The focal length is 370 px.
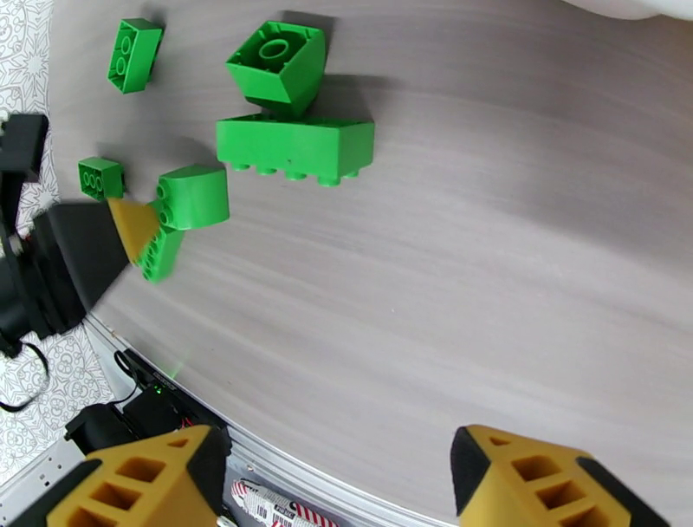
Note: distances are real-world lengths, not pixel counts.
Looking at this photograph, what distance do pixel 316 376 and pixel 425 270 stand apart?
11.3 centimetres

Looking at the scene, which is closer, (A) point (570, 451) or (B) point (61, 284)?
(A) point (570, 451)

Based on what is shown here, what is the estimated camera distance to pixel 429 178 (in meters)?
0.144

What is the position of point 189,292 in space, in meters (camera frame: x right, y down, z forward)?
(-0.122, 0.020, 0.270)

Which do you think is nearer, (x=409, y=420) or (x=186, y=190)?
(x=186, y=190)

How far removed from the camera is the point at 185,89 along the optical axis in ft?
0.616

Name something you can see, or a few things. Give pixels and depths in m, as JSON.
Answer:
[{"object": "green sloped brick", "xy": [281, 65], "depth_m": 0.132}]

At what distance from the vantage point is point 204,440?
79mm

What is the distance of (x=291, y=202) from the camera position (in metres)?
0.183

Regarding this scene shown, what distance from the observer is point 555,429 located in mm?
158

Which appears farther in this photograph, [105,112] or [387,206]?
[105,112]

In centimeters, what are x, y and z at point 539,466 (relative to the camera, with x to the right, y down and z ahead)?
(4.7, 4.8, 6.7)

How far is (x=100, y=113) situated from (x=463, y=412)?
36.7 centimetres

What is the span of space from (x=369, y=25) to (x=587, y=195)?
0.362 feet

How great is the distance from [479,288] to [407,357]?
0.191ft

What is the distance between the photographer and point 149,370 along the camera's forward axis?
39.4 centimetres

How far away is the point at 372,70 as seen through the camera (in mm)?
135

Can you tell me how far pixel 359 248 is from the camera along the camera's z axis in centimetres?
17.5
